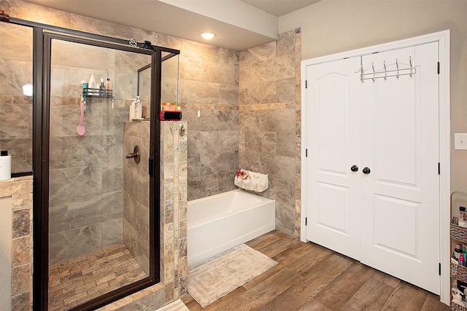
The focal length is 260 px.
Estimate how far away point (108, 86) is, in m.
2.355
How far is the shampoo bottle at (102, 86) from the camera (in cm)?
235.4
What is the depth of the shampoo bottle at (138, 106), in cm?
225.6
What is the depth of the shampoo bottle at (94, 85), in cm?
232.6
